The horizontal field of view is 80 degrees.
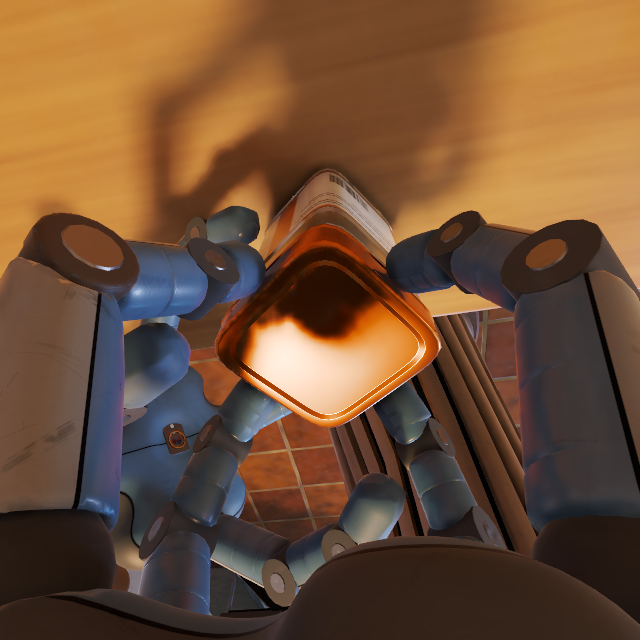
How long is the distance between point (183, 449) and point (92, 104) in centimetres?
22.5

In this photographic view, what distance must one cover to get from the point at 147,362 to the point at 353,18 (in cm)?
22.0

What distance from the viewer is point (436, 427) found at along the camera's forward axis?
176 millimetres

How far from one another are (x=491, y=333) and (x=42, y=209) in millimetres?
1392

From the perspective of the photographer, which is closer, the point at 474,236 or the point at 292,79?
the point at 474,236

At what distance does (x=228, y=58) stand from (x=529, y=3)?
17.1cm

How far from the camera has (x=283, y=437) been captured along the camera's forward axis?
1.710 meters

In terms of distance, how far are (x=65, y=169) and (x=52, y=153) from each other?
0.011 m

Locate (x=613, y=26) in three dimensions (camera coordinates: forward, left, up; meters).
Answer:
(0.213, -0.165, 0.165)

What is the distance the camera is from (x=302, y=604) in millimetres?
32

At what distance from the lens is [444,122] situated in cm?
24.0

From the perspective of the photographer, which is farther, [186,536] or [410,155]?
[410,155]

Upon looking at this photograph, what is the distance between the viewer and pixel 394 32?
0.709 feet

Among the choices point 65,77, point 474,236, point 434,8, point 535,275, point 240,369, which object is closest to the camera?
point 535,275

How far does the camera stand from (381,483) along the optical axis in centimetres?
15.8

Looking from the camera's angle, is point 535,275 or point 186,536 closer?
point 535,275

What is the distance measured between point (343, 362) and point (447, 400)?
1.960 ft

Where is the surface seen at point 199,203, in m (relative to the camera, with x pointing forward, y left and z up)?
(0.270, 0.086, 0.083)

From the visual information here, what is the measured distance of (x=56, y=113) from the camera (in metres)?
0.241

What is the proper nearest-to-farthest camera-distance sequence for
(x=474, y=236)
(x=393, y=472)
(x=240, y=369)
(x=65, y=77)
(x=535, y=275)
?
(x=535, y=275), (x=474, y=236), (x=240, y=369), (x=65, y=77), (x=393, y=472)

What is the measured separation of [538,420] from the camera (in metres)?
0.062

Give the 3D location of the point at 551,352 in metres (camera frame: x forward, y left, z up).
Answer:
(0.067, -0.041, -0.006)

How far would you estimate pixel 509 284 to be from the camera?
0.086m
